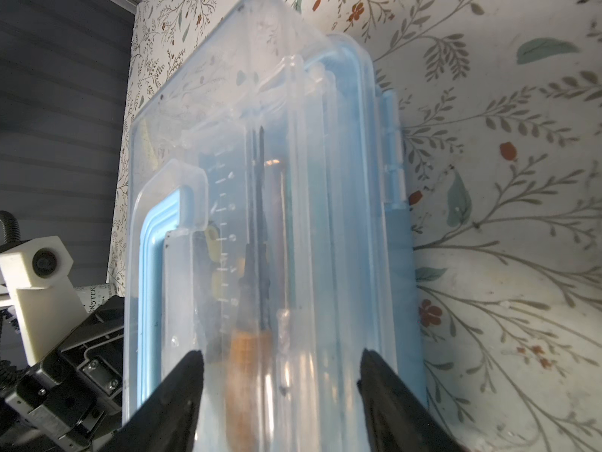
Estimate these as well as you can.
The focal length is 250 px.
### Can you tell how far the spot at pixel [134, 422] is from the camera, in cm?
6.0

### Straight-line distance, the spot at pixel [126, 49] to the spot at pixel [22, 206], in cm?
41.5

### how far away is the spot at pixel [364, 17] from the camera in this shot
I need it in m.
0.197

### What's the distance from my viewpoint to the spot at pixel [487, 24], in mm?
150

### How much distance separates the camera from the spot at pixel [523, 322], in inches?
5.4

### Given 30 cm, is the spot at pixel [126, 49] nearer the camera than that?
No

